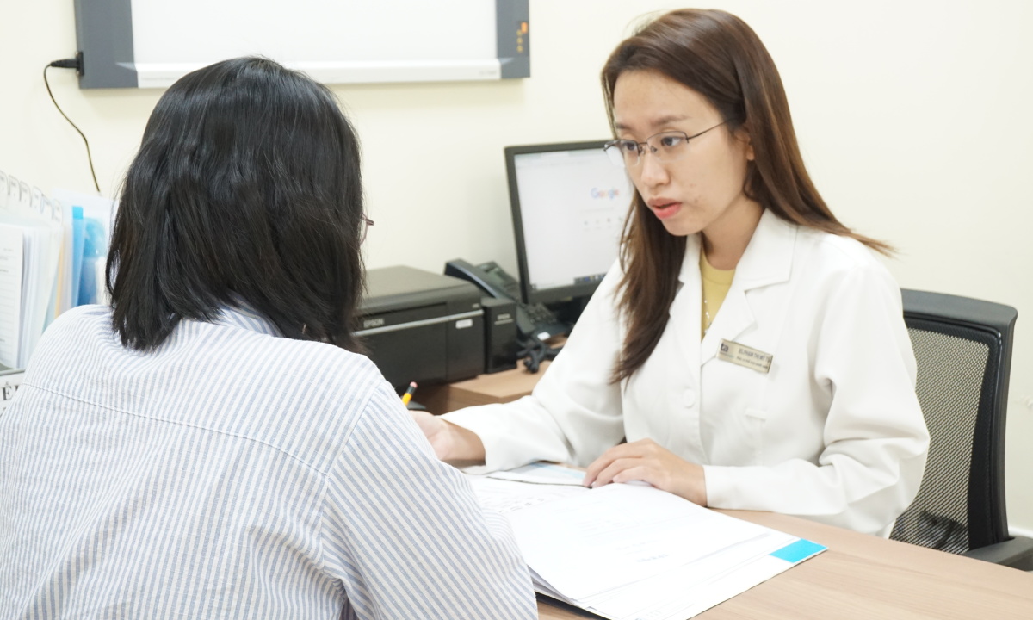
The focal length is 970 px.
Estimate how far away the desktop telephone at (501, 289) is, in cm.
250.8
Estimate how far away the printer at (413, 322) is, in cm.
213.7
